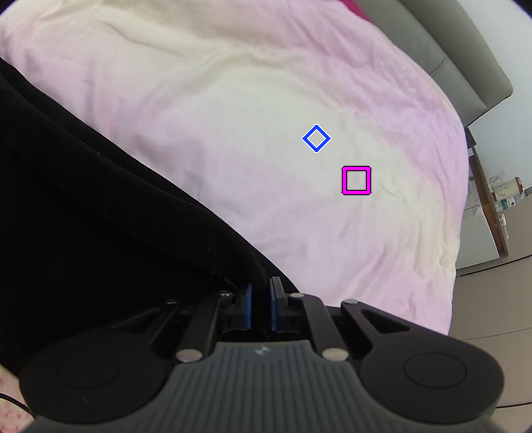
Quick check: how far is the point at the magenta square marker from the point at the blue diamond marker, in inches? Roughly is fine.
3 inches

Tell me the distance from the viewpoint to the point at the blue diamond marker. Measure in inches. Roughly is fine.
12 inches

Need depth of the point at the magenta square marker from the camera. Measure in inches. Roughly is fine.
12 inches

